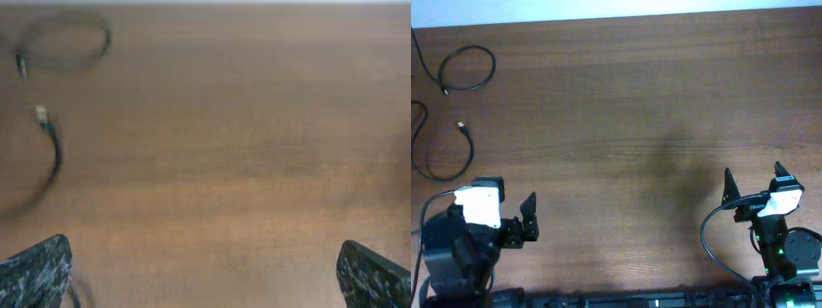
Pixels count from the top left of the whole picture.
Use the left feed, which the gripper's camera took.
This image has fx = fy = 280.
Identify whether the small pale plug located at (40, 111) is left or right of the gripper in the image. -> left
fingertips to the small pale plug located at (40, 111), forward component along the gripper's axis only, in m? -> 0.312 m
